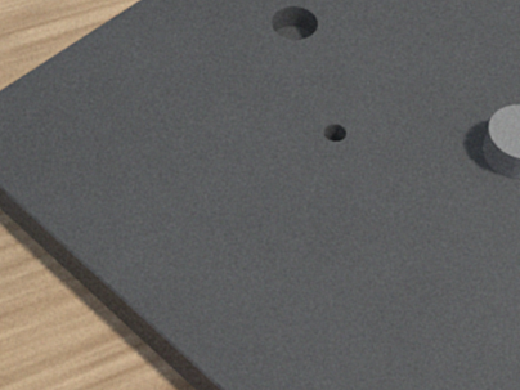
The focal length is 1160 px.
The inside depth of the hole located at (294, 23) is 8 mm.
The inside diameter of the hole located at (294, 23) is 14 mm.
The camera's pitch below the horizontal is 54°.
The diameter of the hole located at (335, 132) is 6 mm.
